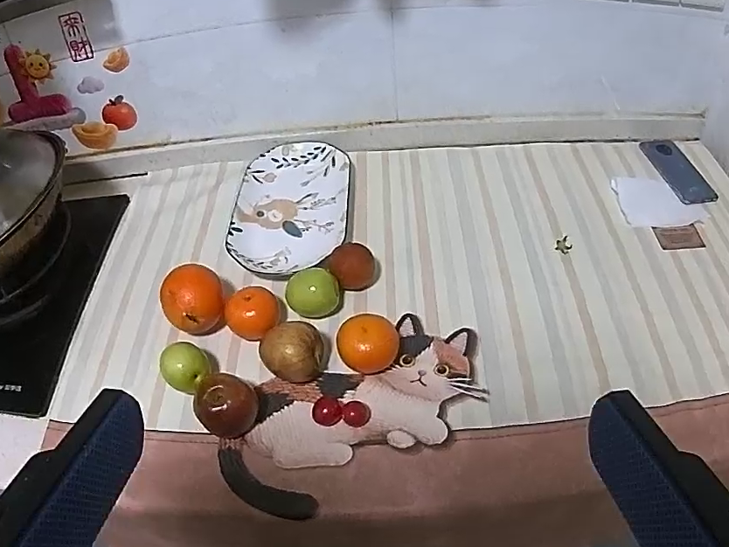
Q: the brown pear broader than 2.9 cm
Write 1 for yes and 0 for no.
A: 1
Q: How far is the brown pear from where the picture was taken? Tell me briefly.
A: About 53 cm.
Q: Give the depth of the oval patterned plate relative to the camera. Answer in a sentence.
A: It's roughly 75 cm from the lens.
Q: Give the depth of the red apple relative to the camera. Answer in a sentence.
A: Its depth is about 49 cm.
